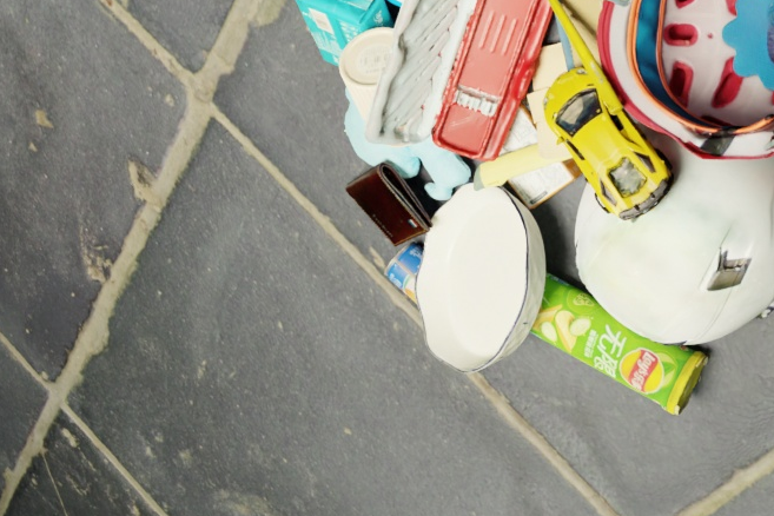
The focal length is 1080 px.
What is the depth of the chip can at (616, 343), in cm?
116.7
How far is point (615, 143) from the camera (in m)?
0.941
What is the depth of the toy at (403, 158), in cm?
122.4
